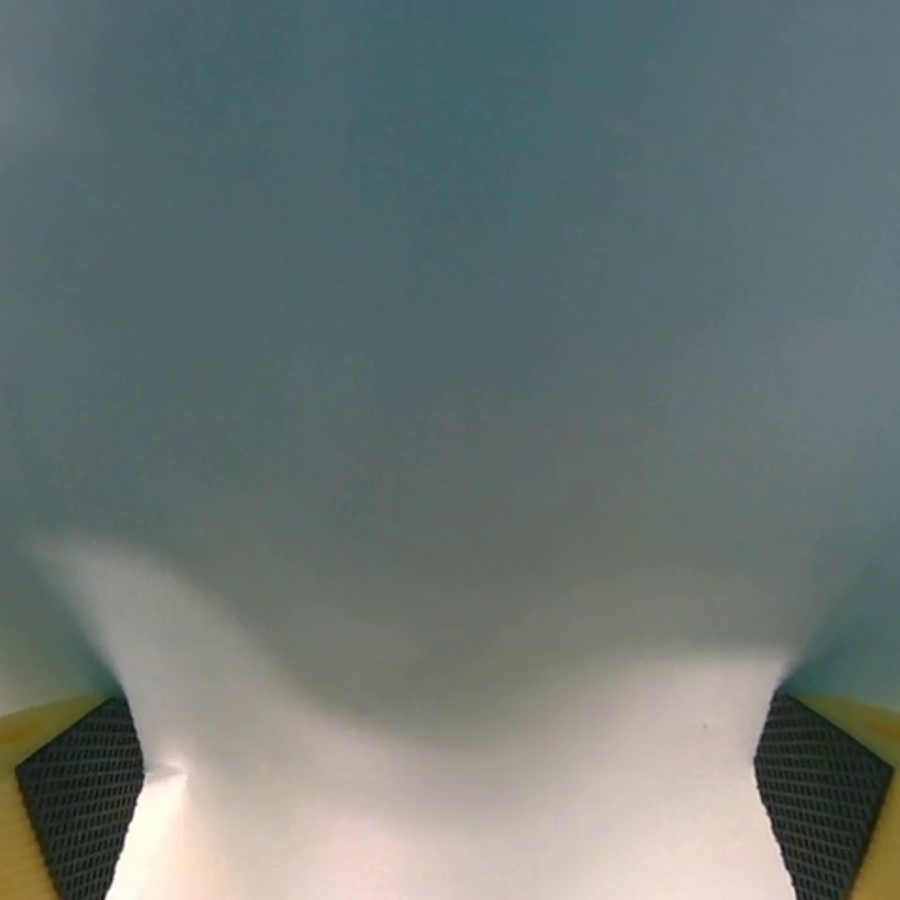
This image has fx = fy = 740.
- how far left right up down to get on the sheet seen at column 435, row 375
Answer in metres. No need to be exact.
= left 0.00, then up 0.05
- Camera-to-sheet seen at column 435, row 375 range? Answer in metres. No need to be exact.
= 0.07
